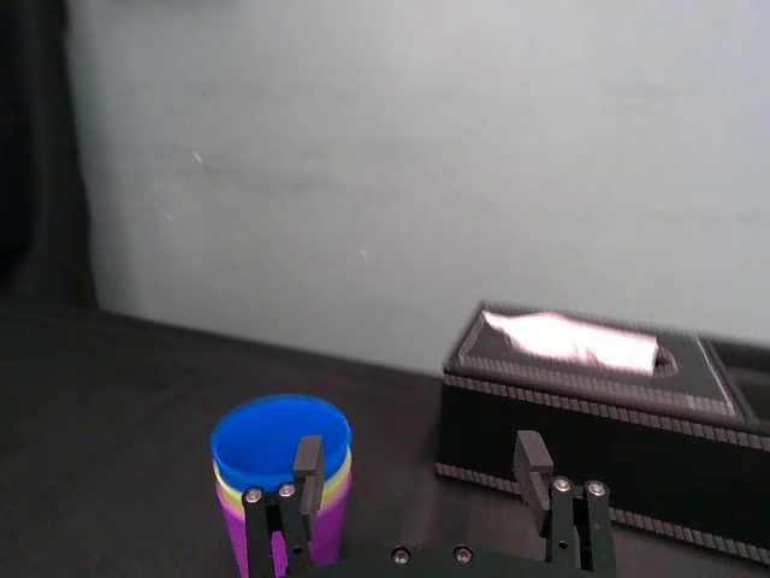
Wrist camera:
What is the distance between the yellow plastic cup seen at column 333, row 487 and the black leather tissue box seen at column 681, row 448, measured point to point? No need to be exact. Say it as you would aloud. Eight inches
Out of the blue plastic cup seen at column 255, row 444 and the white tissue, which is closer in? The blue plastic cup
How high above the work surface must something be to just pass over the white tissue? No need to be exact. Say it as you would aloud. Four inches
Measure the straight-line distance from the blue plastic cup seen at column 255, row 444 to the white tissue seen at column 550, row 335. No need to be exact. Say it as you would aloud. Eight inches
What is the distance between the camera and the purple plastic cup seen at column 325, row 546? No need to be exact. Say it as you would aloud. Nine inches
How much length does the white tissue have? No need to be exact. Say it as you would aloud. Four inches
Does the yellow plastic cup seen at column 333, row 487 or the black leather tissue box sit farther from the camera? The black leather tissue box
